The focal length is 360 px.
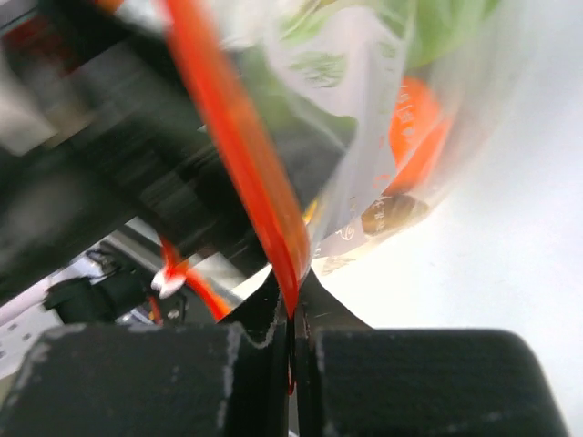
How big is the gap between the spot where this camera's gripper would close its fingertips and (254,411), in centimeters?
9.9

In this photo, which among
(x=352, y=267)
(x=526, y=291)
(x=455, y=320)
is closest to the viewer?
(x=526, y=291)

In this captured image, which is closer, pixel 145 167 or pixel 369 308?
pixel 145 167

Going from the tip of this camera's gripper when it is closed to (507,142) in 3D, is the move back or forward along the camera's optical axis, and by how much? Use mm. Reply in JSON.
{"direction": "forward", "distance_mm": 112}

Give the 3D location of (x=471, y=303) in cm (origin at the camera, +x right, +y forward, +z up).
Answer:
(15.8, 31.1, -7.7)

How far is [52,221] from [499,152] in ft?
0.930

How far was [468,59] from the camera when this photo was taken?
0.260 metres

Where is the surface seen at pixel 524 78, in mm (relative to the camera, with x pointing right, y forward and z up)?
(162, 245, 95)

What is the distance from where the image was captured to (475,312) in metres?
0.312

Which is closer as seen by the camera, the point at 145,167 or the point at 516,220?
the point at 145,167

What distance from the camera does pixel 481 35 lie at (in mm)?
250

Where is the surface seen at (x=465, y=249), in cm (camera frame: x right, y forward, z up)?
(14.7, 30.0, -2.9)

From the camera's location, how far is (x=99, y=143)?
11.6cm

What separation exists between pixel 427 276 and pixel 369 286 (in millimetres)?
60

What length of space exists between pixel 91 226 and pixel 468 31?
0.270 metres

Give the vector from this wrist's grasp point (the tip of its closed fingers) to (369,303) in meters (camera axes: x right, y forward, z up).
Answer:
(0.081, 0.217, -0.073)

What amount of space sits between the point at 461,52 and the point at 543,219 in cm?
13.9

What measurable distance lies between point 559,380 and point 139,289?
1.698 ft

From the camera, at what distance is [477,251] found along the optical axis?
295 mm

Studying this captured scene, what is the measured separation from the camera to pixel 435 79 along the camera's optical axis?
275 mm

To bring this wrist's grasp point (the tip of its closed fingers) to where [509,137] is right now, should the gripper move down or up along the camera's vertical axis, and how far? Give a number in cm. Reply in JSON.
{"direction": "up", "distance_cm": 7.5}

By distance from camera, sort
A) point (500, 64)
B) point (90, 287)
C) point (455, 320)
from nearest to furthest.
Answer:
point (500, 64) < point (455, 320) < point (90, 287)

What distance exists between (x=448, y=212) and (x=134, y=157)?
0.844ft

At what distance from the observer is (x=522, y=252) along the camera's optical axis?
10.94 inches

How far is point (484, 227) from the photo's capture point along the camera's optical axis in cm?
28.7

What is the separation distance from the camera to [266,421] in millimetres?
61

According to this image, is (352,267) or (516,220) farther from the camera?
(352,267)
